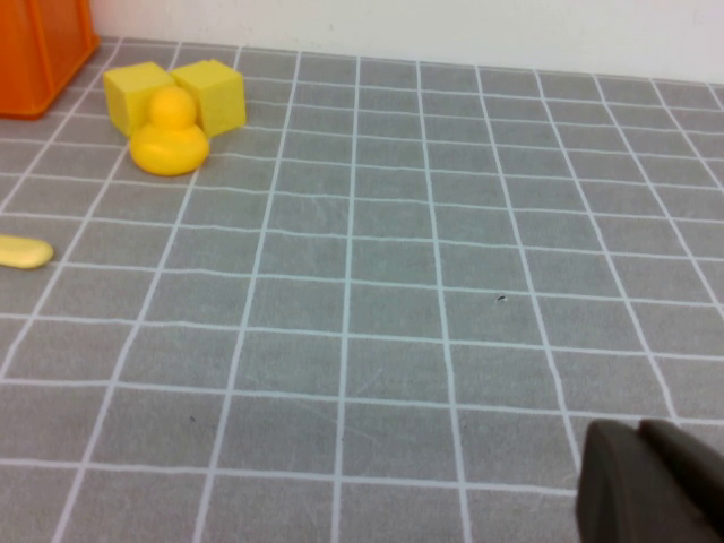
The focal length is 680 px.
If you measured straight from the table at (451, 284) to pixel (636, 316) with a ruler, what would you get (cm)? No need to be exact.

It comes to 10 cm.

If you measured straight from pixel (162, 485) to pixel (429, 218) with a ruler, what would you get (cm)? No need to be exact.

It comes to 23 cm.

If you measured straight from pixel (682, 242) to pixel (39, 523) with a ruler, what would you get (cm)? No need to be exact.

It comes to 38 cm.

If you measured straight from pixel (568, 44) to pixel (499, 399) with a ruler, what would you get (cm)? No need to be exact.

It comes to 39 cm.

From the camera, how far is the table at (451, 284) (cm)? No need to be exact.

I'd estimate 38 cm.

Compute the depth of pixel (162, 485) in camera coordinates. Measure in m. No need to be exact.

0.27 m from the camera.

